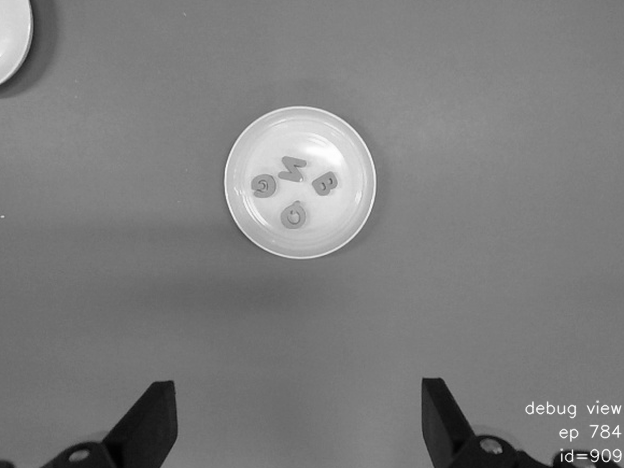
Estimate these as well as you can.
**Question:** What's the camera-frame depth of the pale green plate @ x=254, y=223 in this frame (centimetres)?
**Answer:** Maybe 57.0 centimetres.

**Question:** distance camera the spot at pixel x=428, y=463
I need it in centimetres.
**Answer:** About 62.4 centimetres from the camera.

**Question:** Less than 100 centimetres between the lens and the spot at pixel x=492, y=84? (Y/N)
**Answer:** Y

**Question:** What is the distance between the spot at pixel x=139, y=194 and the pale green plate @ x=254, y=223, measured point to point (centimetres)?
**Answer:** roughly 16.7 centimetres

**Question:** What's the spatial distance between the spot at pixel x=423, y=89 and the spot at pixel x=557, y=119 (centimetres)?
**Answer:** 18.5 centimetres

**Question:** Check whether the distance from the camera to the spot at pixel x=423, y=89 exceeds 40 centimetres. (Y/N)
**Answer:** Y

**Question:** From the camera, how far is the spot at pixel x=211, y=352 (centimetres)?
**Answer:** Maybe 61.4 centimetres.

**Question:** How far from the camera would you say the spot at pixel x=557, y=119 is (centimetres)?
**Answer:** About 54.0 centimetres.

